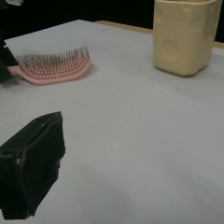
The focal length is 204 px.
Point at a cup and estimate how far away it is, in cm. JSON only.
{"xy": [185, 36], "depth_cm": 28.7}
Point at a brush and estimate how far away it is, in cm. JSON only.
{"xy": [52, 65], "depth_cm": 35.2}
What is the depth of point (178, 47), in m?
0.302
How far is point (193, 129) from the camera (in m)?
0.232
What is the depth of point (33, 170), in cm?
6.8
